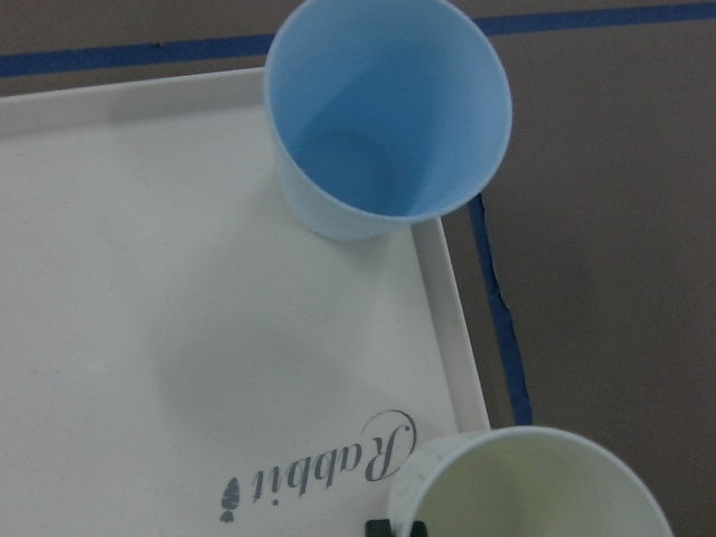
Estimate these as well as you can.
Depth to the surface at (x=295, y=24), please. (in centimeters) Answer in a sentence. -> The distance between the camera and the surface at (x=295, y=24) comes out to 15.7 centimetres.
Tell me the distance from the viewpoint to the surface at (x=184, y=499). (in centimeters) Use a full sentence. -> The z-distance from the camera to the surface at (x=184, y=499) is 20.5 centimetres.
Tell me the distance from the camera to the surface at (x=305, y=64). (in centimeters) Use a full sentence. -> The estimated depth of the surface at (x=305, y=64) from the camera is 18.1 centimetres.
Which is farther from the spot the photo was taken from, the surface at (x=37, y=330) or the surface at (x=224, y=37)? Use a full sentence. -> Comparing the surface at (x=224, y=37) and the surface at (x=37, y=330), the more distant object is the surface at (x=224, y=37).
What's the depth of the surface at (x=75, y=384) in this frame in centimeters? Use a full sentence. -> The camera sees the surface at (x=75, y=384) at a depth of 20.3 centimetres.
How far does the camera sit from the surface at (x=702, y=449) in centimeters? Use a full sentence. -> The z-distance from the camera to the surface at (x=702, y=449) is 25.8 centimetres.
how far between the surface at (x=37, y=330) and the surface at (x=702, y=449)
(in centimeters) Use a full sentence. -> The straight-line distance between the surface at (x=37, y=330) and the surface at (x=702, y=449) is 30.9 centimetres.
